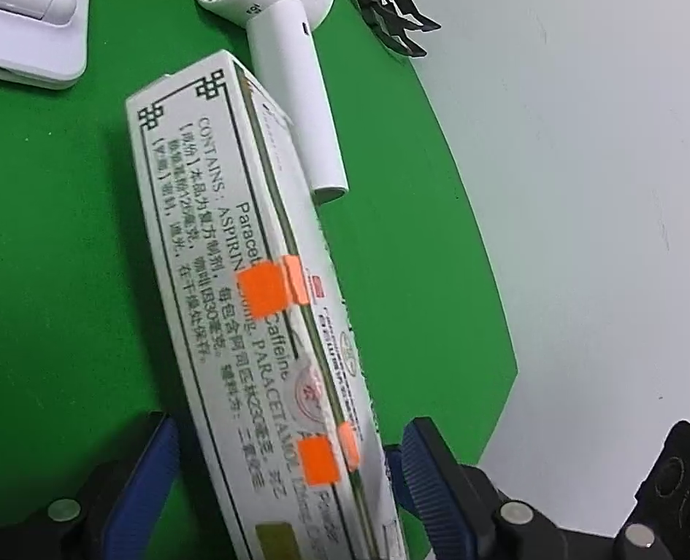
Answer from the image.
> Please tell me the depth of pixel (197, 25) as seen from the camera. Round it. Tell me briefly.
The camera sees pixel (197, 25) at a depth of 7 in.
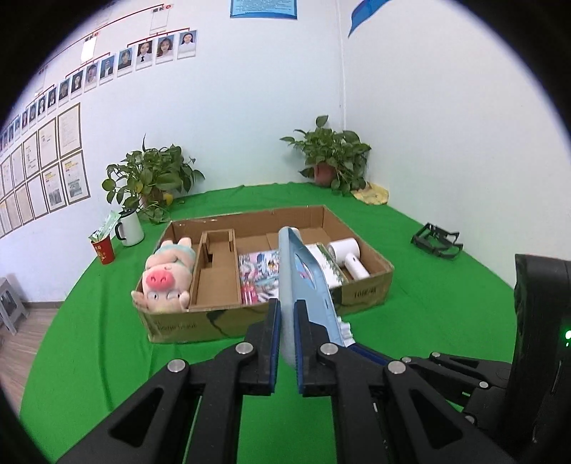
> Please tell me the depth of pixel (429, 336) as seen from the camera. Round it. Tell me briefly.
The camera sees pixel (429, 336) at a depth of 10 in.
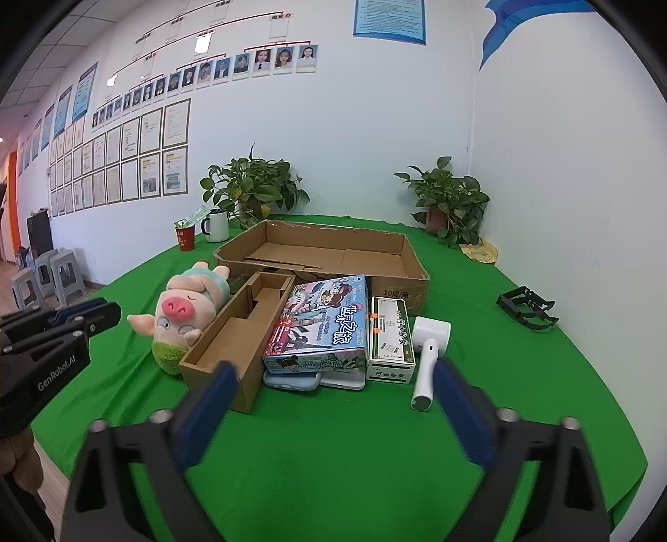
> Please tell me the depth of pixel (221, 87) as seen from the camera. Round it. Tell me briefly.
The camera sees pixel (221, 87) at a depth of 48 in.
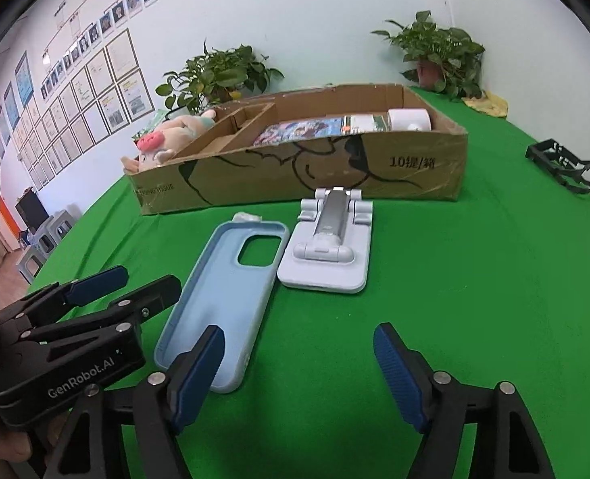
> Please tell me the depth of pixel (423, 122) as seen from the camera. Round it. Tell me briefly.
The camera sees pixel (423, 122) at a depth of 11 in.
